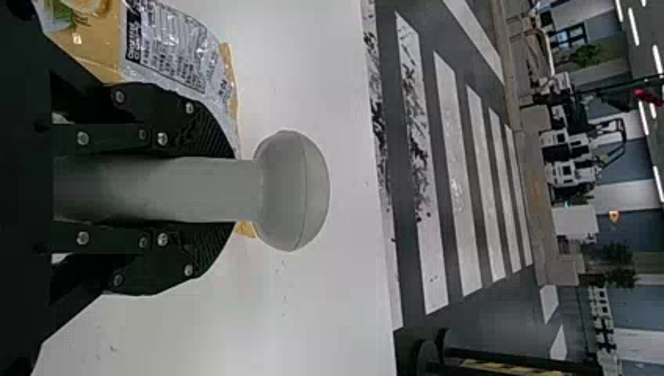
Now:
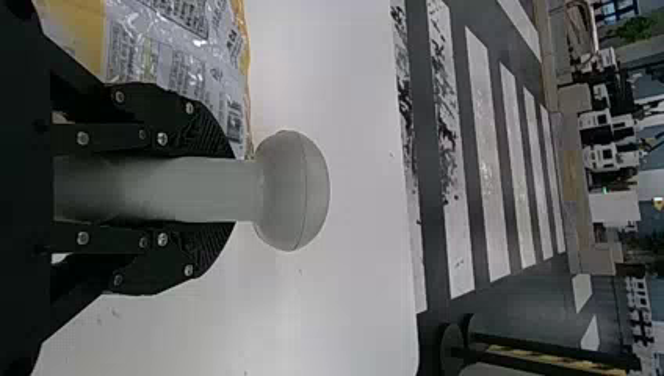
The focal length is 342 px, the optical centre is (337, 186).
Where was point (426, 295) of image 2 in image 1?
[402, 311]
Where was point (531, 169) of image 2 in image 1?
[498, 186]
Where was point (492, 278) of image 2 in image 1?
[465, 292]
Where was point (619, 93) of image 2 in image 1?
[574, 113]
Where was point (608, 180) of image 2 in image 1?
[569, 195]
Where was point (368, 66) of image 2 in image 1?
[345, 101]
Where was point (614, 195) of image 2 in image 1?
[574, 208]
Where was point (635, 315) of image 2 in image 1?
[598, 323]
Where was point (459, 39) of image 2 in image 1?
[428, 64]
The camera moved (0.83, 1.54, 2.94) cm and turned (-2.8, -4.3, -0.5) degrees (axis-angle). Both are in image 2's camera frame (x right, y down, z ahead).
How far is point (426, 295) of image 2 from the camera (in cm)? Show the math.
In image 1: (402, 311)
Lens distortion: small
Corrected for the turn = (402, 311) rotated by (2.8, 4.3, 0.5) degrees = (427, 295)
Parallax in x = 427 - 426 = 1 px, too small to triangulate
Depth ~ 200.1 cm
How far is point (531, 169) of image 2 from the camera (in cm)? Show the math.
In image 1: (498, 186)
Lens distortion: small
Corrected for the turn = (498, 186) rotated by (2.8, 4.3, 0.5) degrees = (531, 171)
Parallax in y = 171 - 169 = 2 px, too small to triangulate
Depth ~ 419.7 cm
